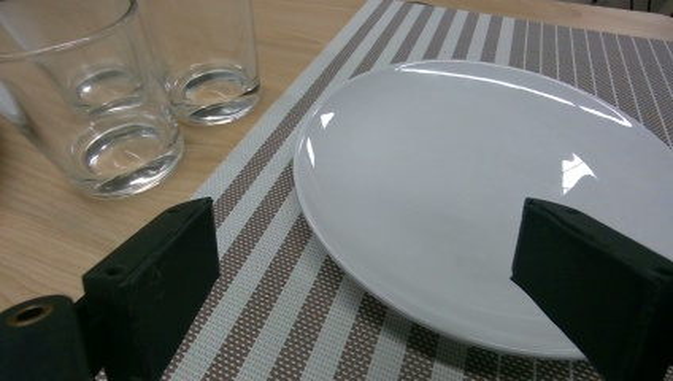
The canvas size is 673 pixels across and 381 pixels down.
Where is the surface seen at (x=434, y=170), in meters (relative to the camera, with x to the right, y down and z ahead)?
(0.056, -0.011, 0.196)

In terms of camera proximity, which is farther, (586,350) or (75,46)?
(75,46)

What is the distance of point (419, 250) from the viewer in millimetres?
160

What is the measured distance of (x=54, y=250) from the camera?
0.544ft

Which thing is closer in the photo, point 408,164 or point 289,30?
point 408,164

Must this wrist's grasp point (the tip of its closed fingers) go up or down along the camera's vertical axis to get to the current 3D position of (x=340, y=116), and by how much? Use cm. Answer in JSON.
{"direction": "up", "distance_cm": 5.3}

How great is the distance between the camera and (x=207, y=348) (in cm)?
13.5

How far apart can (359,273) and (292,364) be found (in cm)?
4.3

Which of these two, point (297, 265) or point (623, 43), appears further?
point (623, 43)

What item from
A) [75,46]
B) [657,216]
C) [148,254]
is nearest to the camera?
[148,254]

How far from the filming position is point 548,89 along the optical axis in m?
0.227

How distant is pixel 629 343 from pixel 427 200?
12.2 cm

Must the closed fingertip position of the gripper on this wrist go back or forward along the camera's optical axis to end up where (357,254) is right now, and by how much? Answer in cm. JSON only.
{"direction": "forward", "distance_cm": 3.7}

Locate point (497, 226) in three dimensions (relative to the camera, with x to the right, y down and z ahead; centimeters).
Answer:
(8.0, 1.8, 16.9)

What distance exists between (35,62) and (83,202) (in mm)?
85

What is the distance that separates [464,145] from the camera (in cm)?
20.9

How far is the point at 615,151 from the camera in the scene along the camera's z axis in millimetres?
194

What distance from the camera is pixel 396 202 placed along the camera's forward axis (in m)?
0.180

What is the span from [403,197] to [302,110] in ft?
0.333

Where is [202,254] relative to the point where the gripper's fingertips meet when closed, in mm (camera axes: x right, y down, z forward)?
(-41, 9, -29)

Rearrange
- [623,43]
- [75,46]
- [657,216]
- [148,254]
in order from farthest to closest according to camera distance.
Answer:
[623,43]
[657,216]
[75,46]
[148,254]

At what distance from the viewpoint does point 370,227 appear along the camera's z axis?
166mm

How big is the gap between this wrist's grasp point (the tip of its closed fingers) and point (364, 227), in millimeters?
55

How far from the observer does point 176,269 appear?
74mm

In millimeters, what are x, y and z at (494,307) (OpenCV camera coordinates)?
(64, 47, 138)

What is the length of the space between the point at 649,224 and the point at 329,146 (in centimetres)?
16.2
